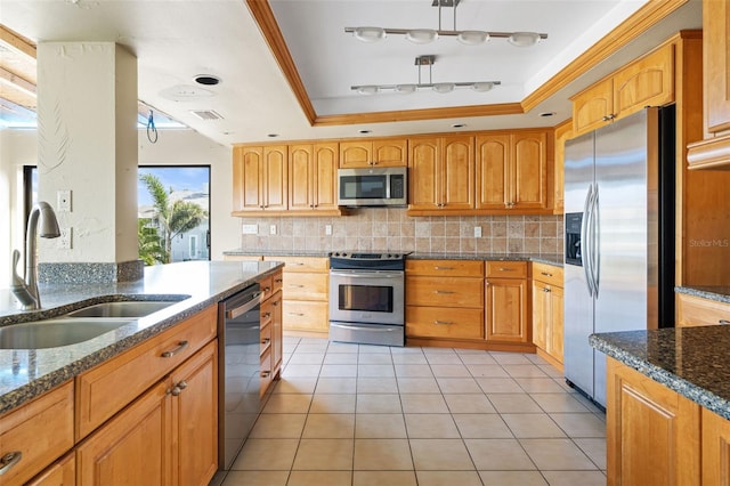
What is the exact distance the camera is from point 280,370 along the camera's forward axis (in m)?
2.86

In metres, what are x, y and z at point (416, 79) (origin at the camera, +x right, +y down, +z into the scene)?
(0.44, -1.38, 3.15)

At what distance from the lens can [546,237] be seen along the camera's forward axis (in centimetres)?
398

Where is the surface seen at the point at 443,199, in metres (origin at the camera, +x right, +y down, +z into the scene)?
(0.81, -0.46, 3.89)

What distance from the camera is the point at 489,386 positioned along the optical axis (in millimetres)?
2729

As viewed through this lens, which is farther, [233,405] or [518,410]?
[518,410]

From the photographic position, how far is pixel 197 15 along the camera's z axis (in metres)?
1.72

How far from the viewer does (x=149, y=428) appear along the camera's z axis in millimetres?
1101

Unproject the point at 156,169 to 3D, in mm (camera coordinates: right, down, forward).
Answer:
(-2770, -979, 4977)

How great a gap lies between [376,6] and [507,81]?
1573 mm

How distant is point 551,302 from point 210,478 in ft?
8.96

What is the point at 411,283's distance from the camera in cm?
372

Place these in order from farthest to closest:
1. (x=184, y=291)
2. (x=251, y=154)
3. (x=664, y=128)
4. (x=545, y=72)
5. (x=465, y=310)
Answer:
(x=251, y=154) → (x=465, y=310) → (x=545, y=72) → (x=664, y=128) → (x=184, y=291)

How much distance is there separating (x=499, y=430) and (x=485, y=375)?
85 cm

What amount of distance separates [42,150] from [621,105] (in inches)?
129

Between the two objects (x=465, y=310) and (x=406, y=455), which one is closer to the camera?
(x=406, y=455)

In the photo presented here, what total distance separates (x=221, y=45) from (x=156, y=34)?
31cm

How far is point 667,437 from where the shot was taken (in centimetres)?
77

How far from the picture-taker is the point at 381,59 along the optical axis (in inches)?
110

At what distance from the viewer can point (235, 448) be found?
1802 millimetres

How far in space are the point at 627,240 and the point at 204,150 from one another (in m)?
4.72

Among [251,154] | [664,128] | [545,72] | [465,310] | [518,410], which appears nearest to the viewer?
[664,128]

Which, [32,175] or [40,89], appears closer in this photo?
[40,89]
